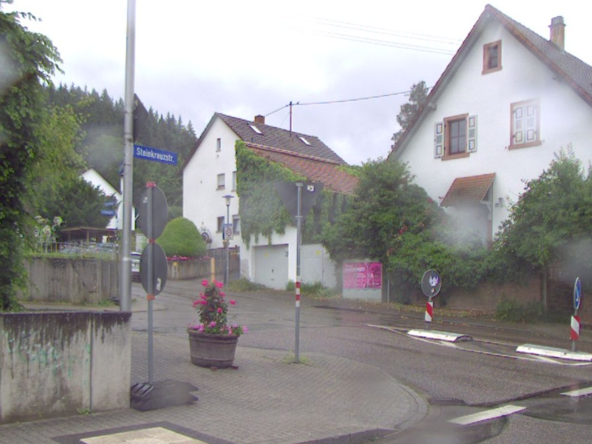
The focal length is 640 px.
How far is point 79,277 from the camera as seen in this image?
1827 centimetres

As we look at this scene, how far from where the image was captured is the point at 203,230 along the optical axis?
4247cm

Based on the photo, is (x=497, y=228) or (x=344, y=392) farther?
(x=497, y=228)

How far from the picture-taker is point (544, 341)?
14.3m

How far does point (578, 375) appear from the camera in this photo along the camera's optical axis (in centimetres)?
1401

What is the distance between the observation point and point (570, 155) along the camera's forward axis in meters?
23.6

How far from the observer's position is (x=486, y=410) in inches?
312

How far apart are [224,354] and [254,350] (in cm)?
129

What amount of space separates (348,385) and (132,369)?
10.0 feet

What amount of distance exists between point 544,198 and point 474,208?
802 centimetres

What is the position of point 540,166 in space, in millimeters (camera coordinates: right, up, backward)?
(8740, 1856, -24288)

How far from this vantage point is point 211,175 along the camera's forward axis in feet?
139

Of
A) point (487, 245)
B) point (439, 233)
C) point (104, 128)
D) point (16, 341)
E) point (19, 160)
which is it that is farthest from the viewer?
point (439, 233)

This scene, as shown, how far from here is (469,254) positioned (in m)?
23.5

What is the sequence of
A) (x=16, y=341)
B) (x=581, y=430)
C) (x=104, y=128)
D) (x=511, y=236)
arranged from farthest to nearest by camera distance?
(x=511, y=236)
(x=581, y=430)
(x=104, y=128)
(x=16, y=341)

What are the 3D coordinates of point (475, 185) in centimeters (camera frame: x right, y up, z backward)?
(669, 125, -2510)

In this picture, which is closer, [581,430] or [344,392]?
[344,392]

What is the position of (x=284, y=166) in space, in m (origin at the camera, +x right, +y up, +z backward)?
(-0.59, 2.48, -30.51)

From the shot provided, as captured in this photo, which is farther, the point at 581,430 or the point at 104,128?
the point at 581,430

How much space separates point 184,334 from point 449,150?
19.4 meters

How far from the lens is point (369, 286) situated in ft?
86.6

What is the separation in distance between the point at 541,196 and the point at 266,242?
14.3 meters

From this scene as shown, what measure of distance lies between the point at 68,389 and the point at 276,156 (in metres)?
27.2
